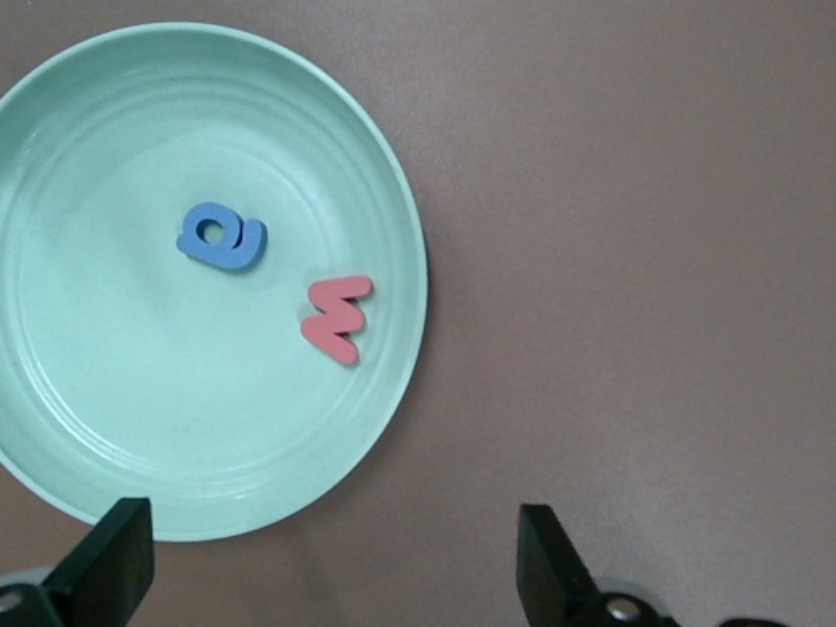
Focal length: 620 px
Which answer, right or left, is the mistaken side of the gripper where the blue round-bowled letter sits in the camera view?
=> right
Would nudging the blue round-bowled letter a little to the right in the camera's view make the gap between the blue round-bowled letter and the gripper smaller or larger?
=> smaller
